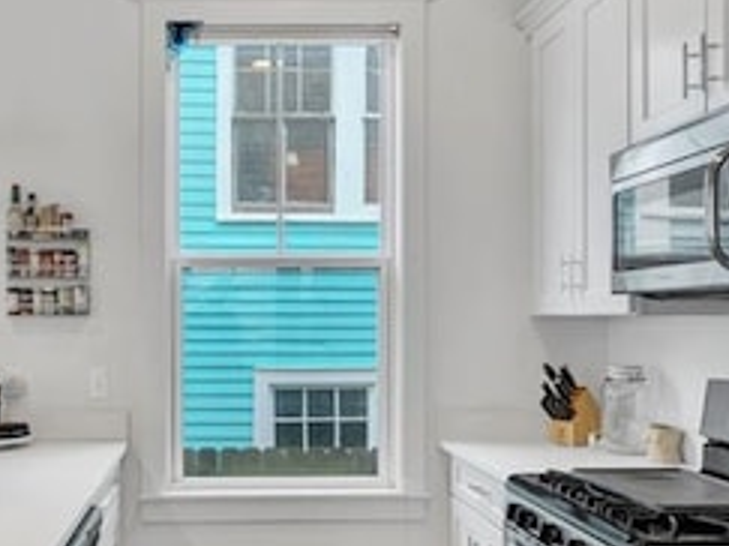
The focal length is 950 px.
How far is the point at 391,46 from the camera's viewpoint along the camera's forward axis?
12.3 feet

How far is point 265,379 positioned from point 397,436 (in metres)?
0.55

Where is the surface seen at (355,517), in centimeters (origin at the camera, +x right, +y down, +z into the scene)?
(-5, 93, 359)

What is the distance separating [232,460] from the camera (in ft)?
12.0

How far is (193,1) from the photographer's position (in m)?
3.57

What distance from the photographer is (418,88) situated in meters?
3.69

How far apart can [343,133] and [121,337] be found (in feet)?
3.83

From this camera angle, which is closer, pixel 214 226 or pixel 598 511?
pixel 598 511

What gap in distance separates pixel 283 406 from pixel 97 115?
1.33m

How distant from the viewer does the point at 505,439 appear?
3637mm

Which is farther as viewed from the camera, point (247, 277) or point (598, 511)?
point (247, 277)

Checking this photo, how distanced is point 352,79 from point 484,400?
1336 millimetres

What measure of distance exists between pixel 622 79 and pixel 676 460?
1174 mm

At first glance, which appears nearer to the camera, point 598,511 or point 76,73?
point 598,511

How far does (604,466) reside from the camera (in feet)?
9.73

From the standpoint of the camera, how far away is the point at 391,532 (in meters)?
3.61

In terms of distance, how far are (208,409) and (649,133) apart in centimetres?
187

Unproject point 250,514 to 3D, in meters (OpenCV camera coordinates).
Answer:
(-0.44, 0.92, 3.52)

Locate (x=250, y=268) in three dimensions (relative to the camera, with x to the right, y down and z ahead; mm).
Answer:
(-457, -13, 3668)

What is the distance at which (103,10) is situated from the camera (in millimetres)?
3541

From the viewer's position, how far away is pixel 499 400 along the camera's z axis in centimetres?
368
